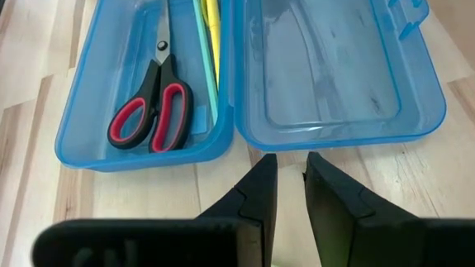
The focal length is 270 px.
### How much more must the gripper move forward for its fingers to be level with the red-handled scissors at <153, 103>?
Counting only the direction the gripper points, the red-handled scissors at <153, 103> are ahead of the jaw tips by 123 mm.

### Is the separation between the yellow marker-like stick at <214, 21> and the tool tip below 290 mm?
yes

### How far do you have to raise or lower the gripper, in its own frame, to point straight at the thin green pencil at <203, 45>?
The gripper's vertical error to the thin green pencil at <203, 45>, expressed in its own frame, is 33 mm up.

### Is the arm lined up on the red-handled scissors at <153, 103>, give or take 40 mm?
no

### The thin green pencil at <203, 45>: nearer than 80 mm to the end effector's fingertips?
no

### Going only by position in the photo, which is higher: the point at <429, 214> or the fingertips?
In the photo, the fingertips appear higher than the point at <429, 214>.

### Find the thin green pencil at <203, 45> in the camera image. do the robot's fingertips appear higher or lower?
In the camera image, the robot's fingertips appear lower than the thin green pencil at <203, 45>.

